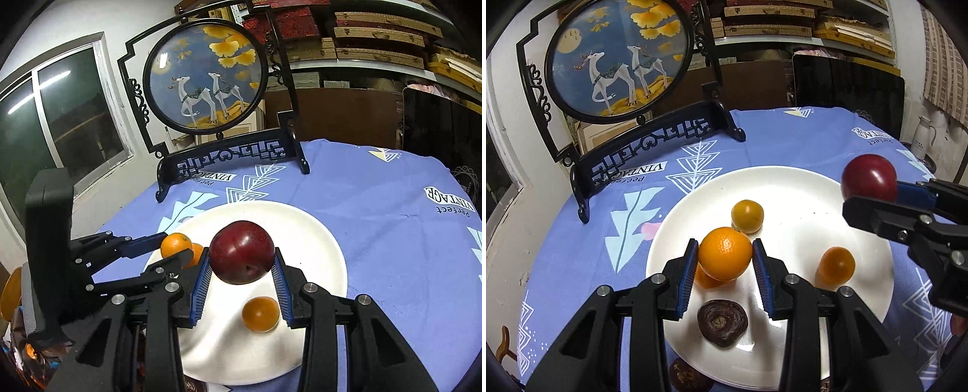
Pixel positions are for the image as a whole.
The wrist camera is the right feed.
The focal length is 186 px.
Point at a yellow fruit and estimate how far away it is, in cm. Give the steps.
Location: (746, 215)
Edges: (732, 208), (762, 224)
Size in pixels = sqrt((762 - 732)^2 + (224 - 208)^2) = 34 px
True size ≈ 3.7 cm
Depth = focal length * true size / size in pixels = 186 * 3.7 / 34 = 20.2 cm
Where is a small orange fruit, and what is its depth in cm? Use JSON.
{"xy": [836, 266], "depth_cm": 13.3}
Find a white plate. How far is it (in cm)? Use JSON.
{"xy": [787, 187], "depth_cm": 24.3}
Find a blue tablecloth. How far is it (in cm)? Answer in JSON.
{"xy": [787, 141], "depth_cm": 37.0}
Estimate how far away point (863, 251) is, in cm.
16.0
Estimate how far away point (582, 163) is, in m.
0.292
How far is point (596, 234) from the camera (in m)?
0.255
